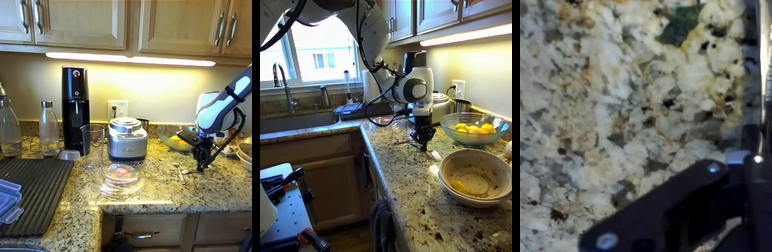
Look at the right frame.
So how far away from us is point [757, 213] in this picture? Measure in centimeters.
~8.5 centimeters.

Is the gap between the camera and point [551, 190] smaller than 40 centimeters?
Yes.

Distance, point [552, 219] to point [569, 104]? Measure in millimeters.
~80 millimeters.

